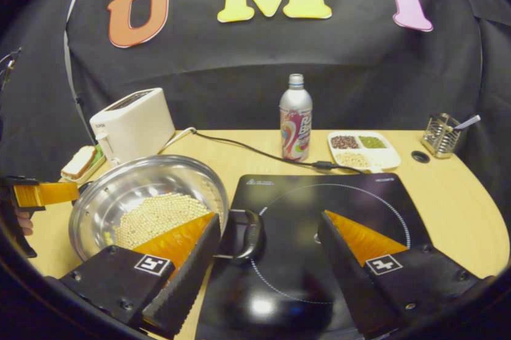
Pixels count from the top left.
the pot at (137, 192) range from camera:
29 centimetres.
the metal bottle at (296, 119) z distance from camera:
38 centimetres.
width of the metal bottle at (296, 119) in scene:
6 centimetres.
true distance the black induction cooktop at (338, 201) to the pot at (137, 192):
35 centimetres.
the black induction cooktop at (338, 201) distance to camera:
26 centimetres.
